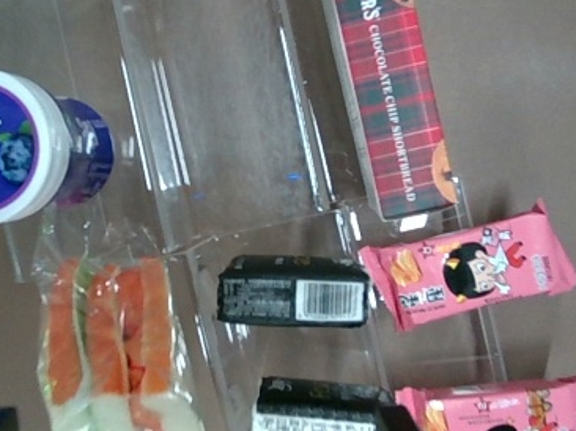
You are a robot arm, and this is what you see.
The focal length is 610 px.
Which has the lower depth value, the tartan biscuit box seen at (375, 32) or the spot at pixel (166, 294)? The spot at pixel (166, 294).
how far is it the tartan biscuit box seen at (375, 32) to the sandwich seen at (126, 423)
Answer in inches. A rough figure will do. 9 inches.
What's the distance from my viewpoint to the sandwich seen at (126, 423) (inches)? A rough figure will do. 8 inches.
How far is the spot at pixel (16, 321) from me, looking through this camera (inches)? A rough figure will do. 17 inches.
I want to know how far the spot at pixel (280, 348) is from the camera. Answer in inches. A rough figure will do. 17 inches.
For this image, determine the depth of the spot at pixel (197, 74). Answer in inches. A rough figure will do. 16 inches.
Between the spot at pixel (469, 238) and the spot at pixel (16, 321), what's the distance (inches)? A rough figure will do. 13 inches.
